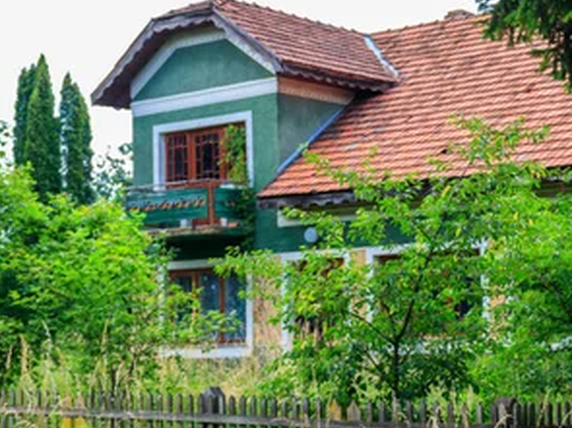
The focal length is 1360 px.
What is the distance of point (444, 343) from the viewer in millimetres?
9771

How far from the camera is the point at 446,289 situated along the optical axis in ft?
31.1

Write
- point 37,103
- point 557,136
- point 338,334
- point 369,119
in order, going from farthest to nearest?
point 37,103 → point 369,119 → point 557,136 → point 338,334

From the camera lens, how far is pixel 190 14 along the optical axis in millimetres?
24442

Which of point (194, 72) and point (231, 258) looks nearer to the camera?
point (231, 258)

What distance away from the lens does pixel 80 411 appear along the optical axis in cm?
1107

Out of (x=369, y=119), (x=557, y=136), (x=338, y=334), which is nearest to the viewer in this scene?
(x=338, y=334)

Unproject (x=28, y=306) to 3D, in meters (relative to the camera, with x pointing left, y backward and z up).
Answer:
(2.54, -13.45, -0.92)

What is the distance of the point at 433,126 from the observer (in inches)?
889

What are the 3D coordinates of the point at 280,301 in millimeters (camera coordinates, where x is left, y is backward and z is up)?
(42, -9957, -641)

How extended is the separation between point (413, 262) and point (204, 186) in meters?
14.6

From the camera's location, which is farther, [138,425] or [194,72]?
[194,72]

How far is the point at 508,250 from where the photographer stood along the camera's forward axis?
397 inches

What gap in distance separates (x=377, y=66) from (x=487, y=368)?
51.1ft

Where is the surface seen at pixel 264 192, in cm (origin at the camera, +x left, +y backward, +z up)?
(36, -2306, 36)

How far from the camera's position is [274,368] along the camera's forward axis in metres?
10.1

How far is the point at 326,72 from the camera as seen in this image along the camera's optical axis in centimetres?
2387

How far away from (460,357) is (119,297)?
454 cm

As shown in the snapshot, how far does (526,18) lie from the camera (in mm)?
9751

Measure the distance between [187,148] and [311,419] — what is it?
16.3m

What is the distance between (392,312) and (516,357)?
1611 mm

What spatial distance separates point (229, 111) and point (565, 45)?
14.6 meters
